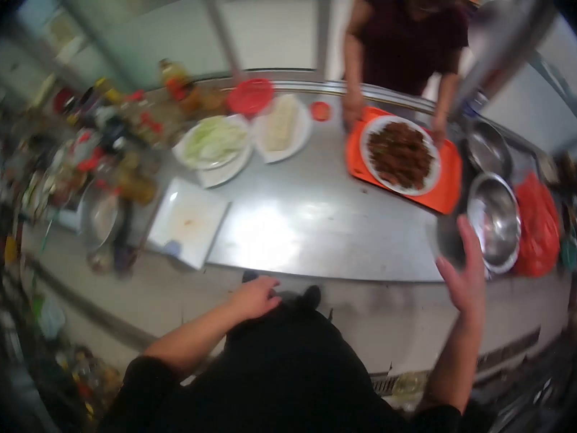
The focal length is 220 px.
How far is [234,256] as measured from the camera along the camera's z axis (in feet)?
2.179

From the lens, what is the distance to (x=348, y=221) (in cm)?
65.3

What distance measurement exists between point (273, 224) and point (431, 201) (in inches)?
20.49

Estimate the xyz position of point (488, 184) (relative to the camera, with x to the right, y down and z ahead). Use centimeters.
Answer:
(81.5, -12.6, 61.8)

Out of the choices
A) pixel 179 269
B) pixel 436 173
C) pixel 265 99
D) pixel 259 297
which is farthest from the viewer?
pixel 179 269

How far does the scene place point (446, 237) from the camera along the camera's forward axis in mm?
646

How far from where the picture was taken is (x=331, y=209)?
66.3cm

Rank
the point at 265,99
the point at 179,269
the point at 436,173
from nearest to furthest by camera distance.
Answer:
the point at 436,173
the point at 265,99
the point at 179,269

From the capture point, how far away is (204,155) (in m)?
0.650

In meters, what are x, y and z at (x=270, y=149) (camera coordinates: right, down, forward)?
(-0.056, -0.213, 0.681)

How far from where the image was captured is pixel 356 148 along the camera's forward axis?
66.3cm

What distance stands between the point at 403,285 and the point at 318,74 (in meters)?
1.309

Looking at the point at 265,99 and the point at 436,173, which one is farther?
the point at 265,99

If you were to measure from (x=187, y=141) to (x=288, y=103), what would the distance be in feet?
1.211

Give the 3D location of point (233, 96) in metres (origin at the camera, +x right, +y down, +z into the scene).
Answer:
(-0.206, -0.452, 0.734)

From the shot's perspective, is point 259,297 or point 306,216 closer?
point 259,297

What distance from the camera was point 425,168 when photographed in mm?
610

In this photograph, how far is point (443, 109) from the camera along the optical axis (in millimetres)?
578

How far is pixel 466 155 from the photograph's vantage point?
669 mm

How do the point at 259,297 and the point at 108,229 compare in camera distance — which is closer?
the point at 259,297

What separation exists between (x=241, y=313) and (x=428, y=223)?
23.93 inches

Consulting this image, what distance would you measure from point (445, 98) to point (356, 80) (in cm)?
34.3

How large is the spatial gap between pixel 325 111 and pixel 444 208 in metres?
0.525
